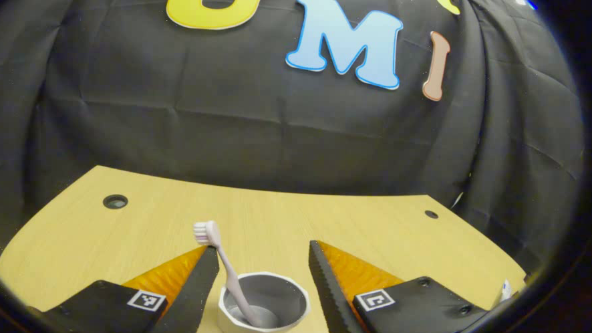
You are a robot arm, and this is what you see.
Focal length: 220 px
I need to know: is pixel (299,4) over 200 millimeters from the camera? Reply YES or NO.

YES

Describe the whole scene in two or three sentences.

A light wooden table with two dark round holes near its far edge stands in front of a black cloth backdrop. Colourful cut-out letters, including a blue M, hang on the cloth. In the foreground, black and orange gripper jaws with square printed markers sit on either side of a cup holding a pale toothbrush.

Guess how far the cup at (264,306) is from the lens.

around 228 millimeters

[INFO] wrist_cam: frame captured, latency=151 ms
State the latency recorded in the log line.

The recorded latency is 151 ms.

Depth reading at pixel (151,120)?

around 519 millimeters

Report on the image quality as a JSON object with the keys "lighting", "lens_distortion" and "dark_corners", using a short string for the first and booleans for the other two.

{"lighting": "bright enough to see the scene clearly", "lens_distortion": true, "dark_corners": true}

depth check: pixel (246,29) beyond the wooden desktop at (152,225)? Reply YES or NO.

YES

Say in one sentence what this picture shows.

A robot gripper's two jaws are open over a light wooden table, with a toothbrush standing in a cup between them.

